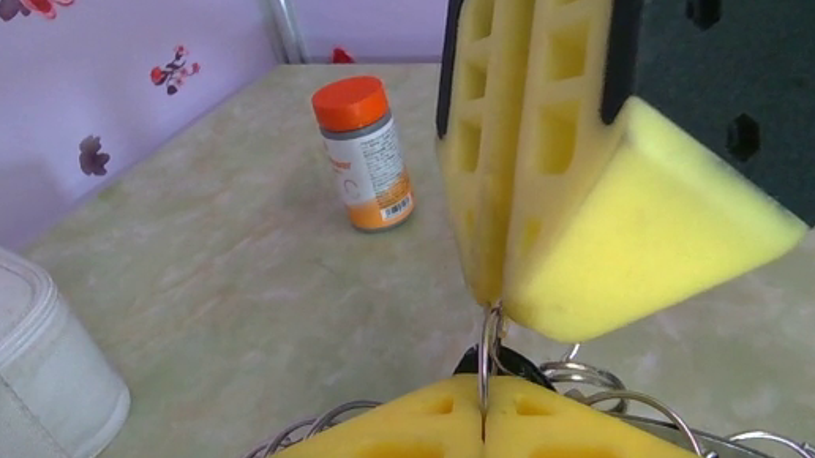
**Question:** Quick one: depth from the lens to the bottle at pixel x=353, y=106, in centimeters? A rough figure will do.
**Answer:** 42 cm.

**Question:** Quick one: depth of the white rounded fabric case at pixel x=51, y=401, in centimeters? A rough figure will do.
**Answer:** 31 cm.

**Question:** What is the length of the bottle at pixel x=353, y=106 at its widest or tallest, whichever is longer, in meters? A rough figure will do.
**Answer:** 0.11 m.

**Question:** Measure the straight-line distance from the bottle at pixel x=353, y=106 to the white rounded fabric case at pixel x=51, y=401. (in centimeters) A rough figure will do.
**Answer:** 24 cm.

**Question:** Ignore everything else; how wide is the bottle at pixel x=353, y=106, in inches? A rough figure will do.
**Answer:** 2 in.

